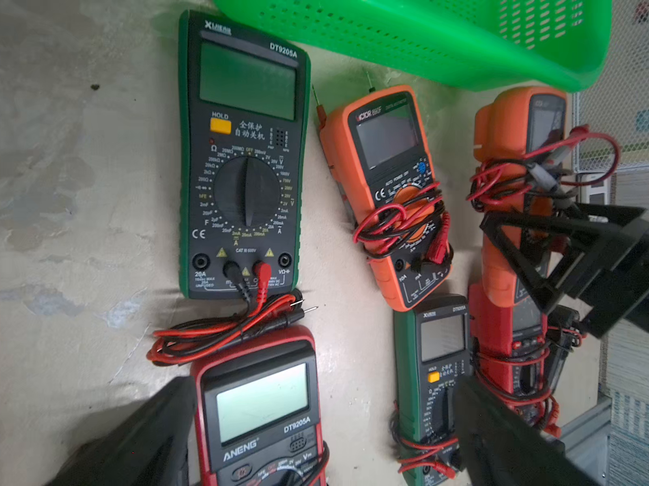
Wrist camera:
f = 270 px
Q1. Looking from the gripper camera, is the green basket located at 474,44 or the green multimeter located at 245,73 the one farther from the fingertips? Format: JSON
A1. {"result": "green basket"}

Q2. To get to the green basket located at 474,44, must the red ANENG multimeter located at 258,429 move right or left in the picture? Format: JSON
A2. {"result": "right"}

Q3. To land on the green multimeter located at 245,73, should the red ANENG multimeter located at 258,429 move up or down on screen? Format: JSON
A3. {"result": "up"}

